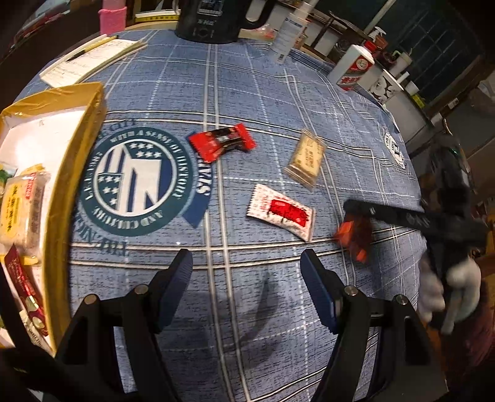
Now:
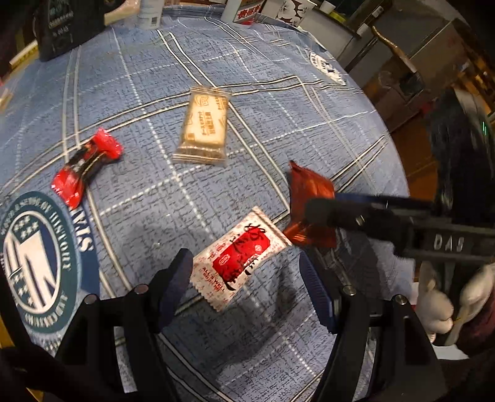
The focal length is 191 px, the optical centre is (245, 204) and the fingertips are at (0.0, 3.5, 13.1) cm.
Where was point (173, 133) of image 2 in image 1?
[286, 154]
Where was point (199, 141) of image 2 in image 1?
[303, 167]
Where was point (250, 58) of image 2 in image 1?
[344, 123]
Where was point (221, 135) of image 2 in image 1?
[316, 170]
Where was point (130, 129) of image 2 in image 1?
[258, 135]
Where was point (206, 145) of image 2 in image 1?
[306, 172]
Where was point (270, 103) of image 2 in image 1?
[348, 163]
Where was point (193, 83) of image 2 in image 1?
[303, 125]
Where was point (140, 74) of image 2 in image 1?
[269, 100]
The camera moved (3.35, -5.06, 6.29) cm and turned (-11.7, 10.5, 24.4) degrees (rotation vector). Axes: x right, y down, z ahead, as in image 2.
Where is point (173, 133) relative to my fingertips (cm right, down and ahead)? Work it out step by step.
Same point in image 1: (286, 154)
Lens distortion: too large to triangulate
Depth ≈ 14.8 cm
Right of the camera ≈ -6.2 cm
Down from the camera ≈ -6.1 cm
From the fingertips = (right, down, depth) - fingertips = (-6.2, -6.1, 14.8) - (0.0, 3.5, 13.1) = (-6.2, -9.6, 1.7) cm
Between the fingers? no
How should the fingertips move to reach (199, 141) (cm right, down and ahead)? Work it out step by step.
Same point in image 1: (303, 167)
Lens distortion: too large to triangulate
Depth ≈ 14.1 cm
Right of the camera ≈ -3.7 cm
Down from the camera ≈ -5.0 cm
From the fingertips = (right, down, depth) - fingertips = (-3.7, -5.0, 14.1) - (0.0, 3.5, 13.1) = (-3.7, -8.5, 1.0) cm
Between the fingers? no
